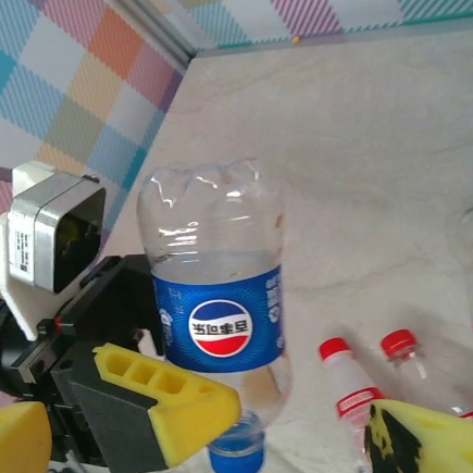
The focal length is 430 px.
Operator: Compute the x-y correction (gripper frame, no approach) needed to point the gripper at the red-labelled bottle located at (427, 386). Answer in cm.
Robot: 19.7 cm to the right; 18.9 cm down
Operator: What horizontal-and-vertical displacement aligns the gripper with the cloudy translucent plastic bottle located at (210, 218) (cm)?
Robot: 0.2 cm to the right; 1.3 cm up
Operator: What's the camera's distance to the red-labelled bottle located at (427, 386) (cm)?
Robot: 37.1 cm
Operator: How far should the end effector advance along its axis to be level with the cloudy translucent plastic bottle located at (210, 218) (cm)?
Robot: 9.4 cm
